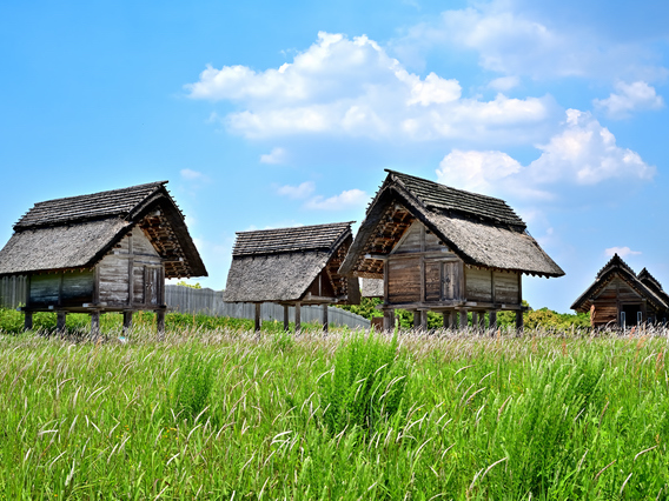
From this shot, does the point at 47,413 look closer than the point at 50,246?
Yes

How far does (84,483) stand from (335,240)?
25.5 meters

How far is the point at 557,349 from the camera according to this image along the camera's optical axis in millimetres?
8849

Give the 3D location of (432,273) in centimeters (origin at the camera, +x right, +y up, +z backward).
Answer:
(307, -72, -2122)

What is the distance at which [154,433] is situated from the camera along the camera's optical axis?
488 cm

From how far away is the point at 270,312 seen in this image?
136 feet

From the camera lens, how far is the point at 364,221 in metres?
21.7

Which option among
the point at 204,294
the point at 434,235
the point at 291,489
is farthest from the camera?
the point at 204,294

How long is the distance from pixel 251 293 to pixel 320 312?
16.2m

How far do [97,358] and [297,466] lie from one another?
578cm

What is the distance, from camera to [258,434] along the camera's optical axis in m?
4.87

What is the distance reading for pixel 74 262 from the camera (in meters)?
21.6

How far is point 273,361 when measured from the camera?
879 cm

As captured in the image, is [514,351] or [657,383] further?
[514,351]

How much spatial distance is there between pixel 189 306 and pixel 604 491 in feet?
117

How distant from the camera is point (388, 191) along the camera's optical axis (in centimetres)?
2178

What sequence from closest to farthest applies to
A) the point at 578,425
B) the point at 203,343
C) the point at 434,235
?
1. the point at 578,425
2. the point at 203,343
3. the point at 434,235

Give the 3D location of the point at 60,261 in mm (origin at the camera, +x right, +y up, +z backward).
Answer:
(-8926, -365, -22188)

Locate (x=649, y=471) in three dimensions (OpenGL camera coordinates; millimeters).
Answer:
(1883, -1320, -4056)

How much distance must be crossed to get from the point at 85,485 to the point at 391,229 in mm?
18549

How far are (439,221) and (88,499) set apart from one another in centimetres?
1734

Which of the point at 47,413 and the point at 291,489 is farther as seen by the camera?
the point at 47,413

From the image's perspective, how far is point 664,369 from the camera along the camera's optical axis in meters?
7.49
